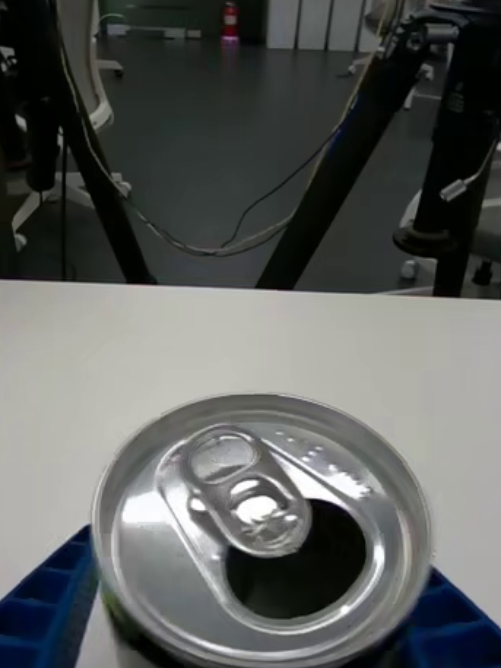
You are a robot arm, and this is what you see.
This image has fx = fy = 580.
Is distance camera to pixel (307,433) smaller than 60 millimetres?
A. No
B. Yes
A. No

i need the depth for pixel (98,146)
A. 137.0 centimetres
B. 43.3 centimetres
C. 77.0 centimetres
C. 77.0 centimetres

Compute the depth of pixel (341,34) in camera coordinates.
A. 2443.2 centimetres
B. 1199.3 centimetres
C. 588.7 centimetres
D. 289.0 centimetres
C. 588.7 centimetres

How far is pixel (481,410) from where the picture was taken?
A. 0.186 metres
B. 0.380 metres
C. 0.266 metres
C. 0.266 metres

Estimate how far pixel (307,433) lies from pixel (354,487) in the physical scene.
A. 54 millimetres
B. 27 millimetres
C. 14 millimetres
C. 14 millimetres

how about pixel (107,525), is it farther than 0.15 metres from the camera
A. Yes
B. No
B. No

